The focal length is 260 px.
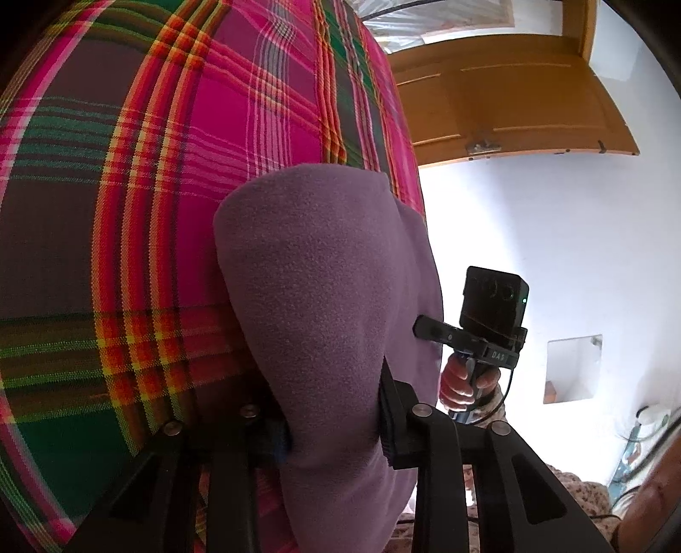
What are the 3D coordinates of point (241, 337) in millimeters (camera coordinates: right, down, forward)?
(-39, 18, 97)

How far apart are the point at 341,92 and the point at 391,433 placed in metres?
0.263

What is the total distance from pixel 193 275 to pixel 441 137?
1475 millimetres

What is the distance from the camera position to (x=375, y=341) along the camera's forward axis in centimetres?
9.5

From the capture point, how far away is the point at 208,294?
86 millimetres

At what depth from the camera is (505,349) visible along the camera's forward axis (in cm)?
24.3

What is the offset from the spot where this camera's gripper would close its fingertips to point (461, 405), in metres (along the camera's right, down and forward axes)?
(0.148, 0.105, 0.141)

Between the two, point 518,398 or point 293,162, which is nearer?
point 293,162

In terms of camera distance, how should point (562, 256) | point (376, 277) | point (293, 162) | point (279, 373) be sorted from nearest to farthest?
point (279, 373) → point (376, 277) → point (293, 162) → point (562, 256)

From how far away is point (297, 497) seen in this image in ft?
0.271

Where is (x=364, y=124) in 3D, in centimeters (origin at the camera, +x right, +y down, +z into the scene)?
(2.5, -17.5, 23.3)

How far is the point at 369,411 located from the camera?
0.088 meters

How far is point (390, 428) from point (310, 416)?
1.05 inches

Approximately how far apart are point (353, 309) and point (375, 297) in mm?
15

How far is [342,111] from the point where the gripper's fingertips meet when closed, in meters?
0.204

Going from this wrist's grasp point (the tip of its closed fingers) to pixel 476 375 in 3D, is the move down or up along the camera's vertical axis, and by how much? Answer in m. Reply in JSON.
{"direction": "down", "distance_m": 0.062}

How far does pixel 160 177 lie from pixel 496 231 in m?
1.530

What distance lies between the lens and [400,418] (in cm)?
8.0

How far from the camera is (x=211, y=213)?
3.48 inches

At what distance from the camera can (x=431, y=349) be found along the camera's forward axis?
0.206 meters

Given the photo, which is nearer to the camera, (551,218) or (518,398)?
(551,218)

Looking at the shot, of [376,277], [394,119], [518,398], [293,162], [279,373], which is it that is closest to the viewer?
[279,373]

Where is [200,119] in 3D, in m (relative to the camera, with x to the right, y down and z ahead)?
(-0.058, -0.071, 0.079)

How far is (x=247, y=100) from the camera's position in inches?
4.01

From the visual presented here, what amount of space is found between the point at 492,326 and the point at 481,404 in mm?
103

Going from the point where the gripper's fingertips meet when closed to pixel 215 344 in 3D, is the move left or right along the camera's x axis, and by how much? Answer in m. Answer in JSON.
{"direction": "left", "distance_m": 0.045}
